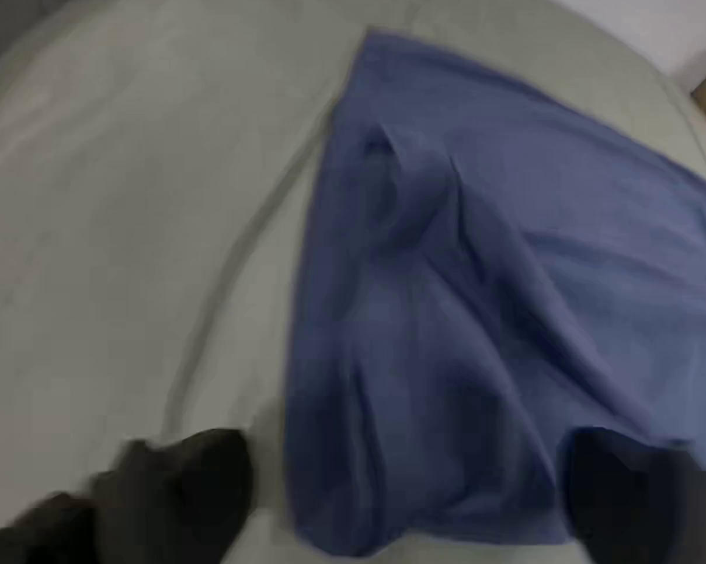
### what is distance of pixel (448, 253) to the camera
Options: 12 in | 6 in | 3 in
6 in

### Has pixel (430, 125) got more than 15 in of space between it and the camera?
Options: No | Yes
No

### Find the distance between pixel (157, 245) and the camera.
5 in

### How far off is pixel (278, 561) from whoever took this picture?
Options: 2 in | 4 in
4 in

### For pixel (327, 50) and pixel (312, 174), whose distance to the camera is larger?
Options: pixel (327, 50) | pixel (312, 174)
pixel (327, 50)

### Guess how far pixel (227, 266) is from the lens.
Options: 3 in | 2 in | 5 in | 1 in
5 in

### Estimate the real-world distance between pixel (312, 174) and pixel (448, 253).
Options: 12 in | 24 in | 6 in | 3 in
3 in

### Pixel (327, 50) and pixel (278, 561): distance?
Options: 24 in | 12 in | 34 in | 17 in
12 in

